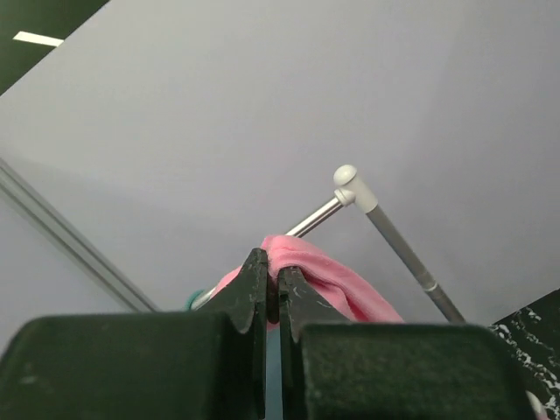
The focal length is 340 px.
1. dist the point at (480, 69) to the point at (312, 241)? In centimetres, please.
40.9
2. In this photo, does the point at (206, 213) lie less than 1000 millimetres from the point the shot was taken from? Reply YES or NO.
YES
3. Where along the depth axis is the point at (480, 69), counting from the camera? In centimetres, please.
55.6
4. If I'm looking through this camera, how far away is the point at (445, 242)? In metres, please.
0.675
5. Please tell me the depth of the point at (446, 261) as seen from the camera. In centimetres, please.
69.1
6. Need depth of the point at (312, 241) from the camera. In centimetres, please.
65.5
